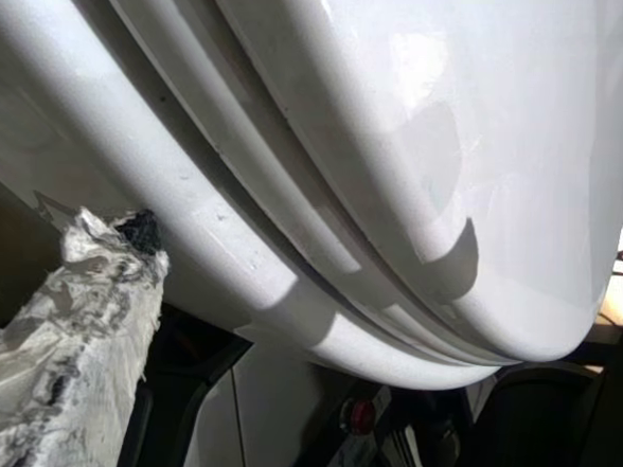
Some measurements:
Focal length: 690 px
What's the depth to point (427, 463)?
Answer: 69.4 cm
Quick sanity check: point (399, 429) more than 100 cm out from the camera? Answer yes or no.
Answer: no
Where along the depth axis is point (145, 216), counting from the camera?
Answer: 12.7 cm
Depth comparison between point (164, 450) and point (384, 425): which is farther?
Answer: point (384, 425)
